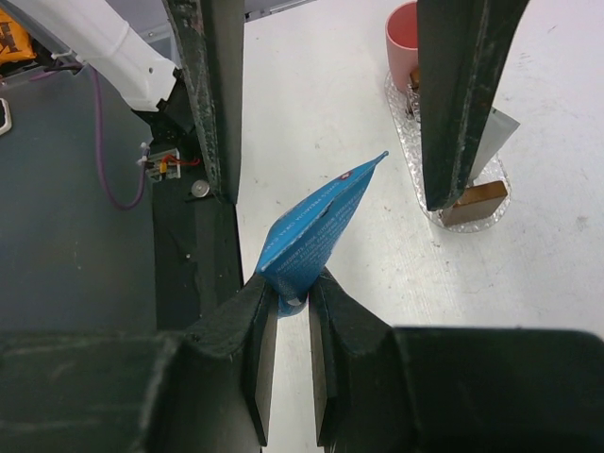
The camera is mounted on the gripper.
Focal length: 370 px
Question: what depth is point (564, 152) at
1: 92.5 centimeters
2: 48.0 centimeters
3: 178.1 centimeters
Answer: 2

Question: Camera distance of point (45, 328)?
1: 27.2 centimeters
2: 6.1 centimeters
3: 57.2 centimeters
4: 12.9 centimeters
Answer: 3

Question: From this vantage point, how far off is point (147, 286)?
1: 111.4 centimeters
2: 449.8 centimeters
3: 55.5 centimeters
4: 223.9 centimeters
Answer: 3

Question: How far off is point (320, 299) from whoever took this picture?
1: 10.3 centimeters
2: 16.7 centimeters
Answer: 1

